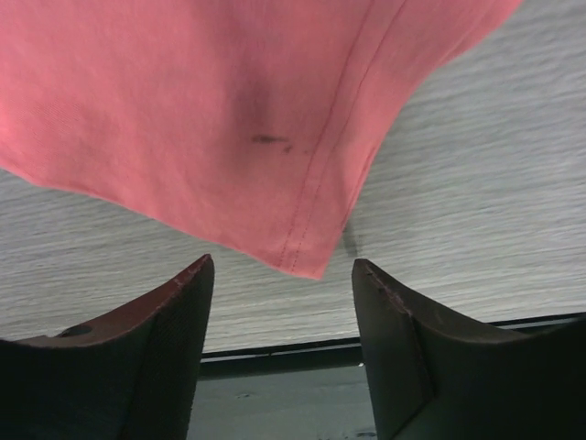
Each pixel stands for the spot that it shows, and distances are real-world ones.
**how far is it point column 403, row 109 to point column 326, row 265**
~7.1cm

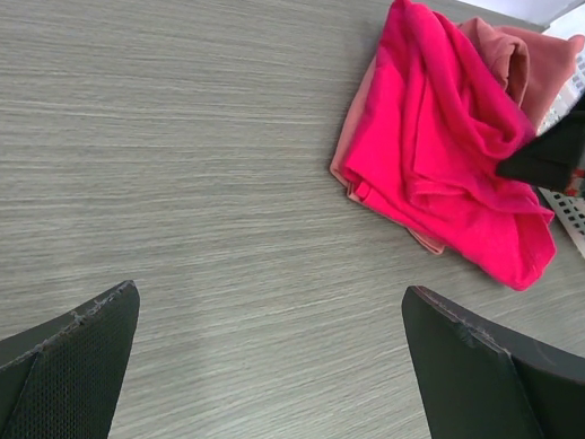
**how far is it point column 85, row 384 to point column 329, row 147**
~33.0cm

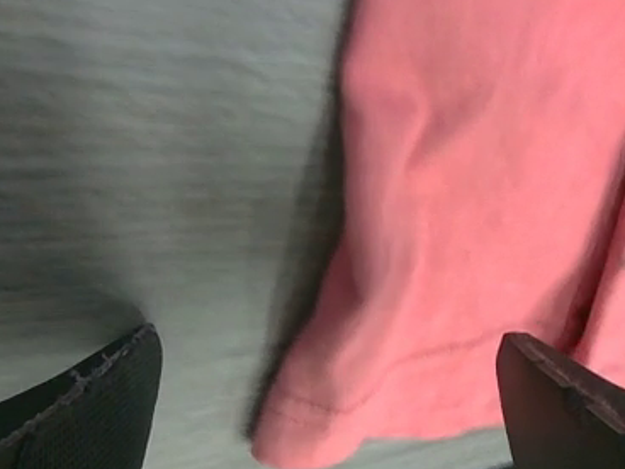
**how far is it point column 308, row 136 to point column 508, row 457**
~17.7cm

